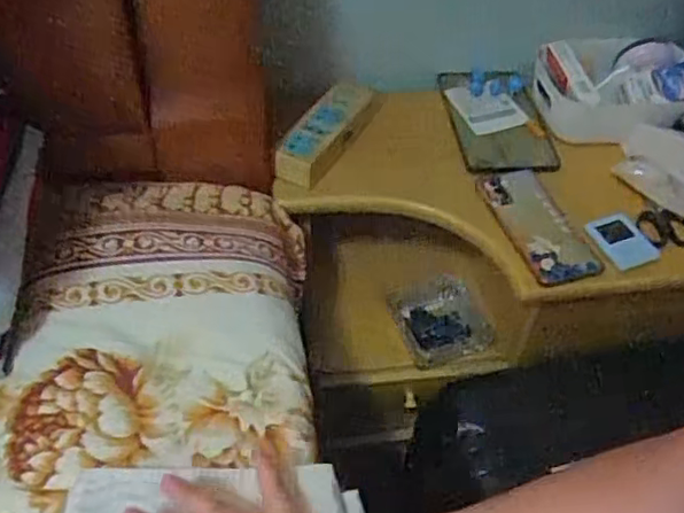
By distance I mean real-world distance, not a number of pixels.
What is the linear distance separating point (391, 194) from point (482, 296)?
199mm

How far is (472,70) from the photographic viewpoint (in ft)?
3.051

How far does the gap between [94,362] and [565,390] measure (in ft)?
1.873

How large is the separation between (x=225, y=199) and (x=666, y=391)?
59.6 cm

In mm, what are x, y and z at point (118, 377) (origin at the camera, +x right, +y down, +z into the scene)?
(-185, 100, 580)

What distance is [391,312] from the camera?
871 millimetres

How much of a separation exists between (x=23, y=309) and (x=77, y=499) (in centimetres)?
20.1

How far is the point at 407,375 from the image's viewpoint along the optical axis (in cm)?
83.4

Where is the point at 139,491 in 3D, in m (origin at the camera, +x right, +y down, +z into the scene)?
(-0.140, 0.163, 0.484)

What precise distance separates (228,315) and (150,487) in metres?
0.176

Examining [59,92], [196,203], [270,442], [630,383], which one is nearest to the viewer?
[270,442]

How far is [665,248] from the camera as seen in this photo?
2.472ft

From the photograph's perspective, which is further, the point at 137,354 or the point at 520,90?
the point at 520,90

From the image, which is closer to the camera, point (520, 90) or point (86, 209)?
point (86, 209)

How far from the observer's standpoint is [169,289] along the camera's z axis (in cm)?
62.4

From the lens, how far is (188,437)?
550mm

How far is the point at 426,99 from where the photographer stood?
0.887 meters

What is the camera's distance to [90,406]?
558 mm

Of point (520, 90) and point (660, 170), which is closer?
point (660, 170)

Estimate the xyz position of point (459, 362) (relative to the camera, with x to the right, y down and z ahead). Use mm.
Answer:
(145, 130, 841)

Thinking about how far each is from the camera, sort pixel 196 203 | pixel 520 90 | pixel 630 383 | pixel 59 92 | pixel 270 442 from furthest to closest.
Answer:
pixel 520 90
pixel 630 383
pixel 196 203
pixel 59 92
pixel 270 442

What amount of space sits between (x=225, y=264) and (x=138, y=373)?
0.421 ft

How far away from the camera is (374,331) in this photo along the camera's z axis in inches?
33.84
